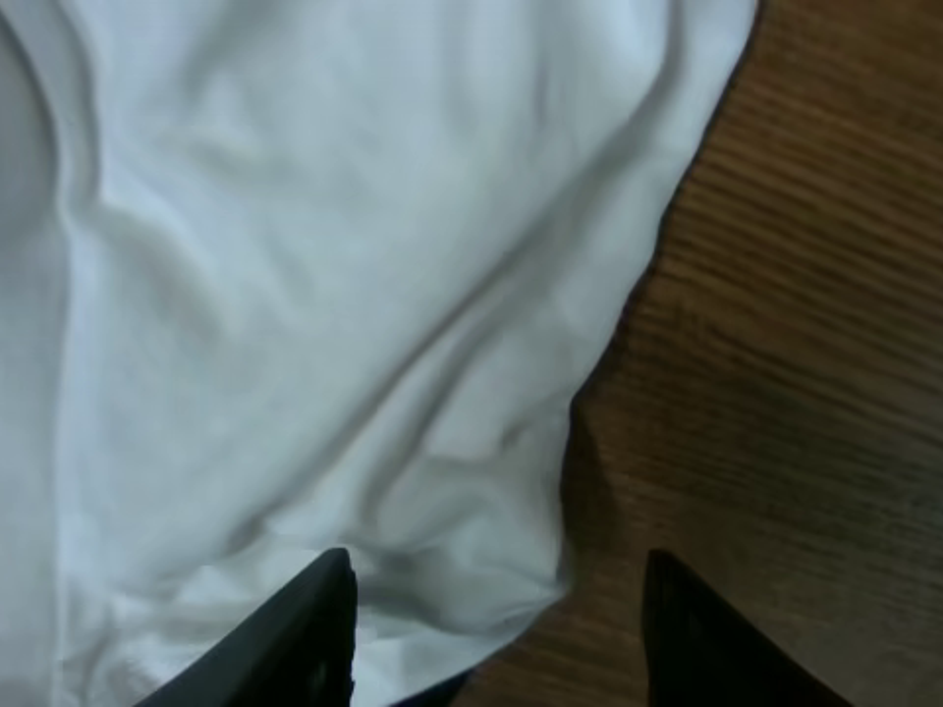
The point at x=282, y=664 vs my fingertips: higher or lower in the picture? lower
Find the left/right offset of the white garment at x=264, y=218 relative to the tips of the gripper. left 0.046 m
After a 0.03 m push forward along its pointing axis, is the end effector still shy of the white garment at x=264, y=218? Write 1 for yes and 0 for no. 1
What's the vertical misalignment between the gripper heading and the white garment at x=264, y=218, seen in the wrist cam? up 0.041 m
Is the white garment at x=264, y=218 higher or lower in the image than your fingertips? higher
